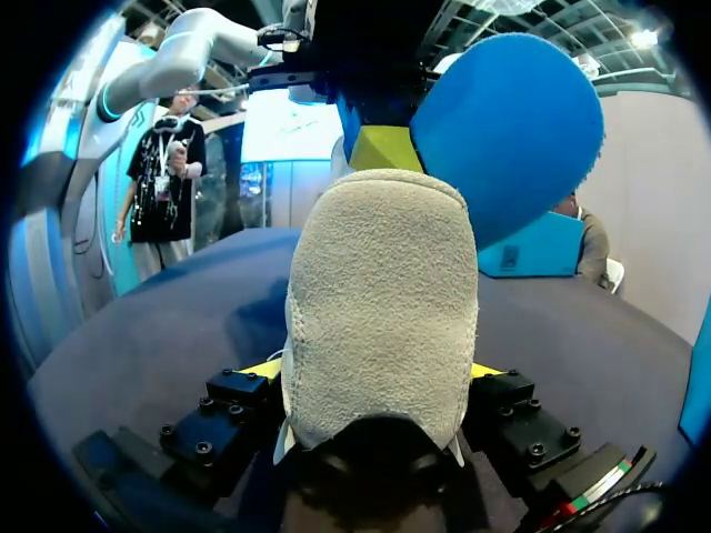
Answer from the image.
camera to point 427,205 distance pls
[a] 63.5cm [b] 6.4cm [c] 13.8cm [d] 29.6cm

b

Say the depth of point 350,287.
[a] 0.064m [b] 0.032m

a

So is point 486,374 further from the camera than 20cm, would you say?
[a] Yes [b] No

b

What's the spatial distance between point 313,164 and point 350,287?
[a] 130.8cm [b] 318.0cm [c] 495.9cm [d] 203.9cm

d

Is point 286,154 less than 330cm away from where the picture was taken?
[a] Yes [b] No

a

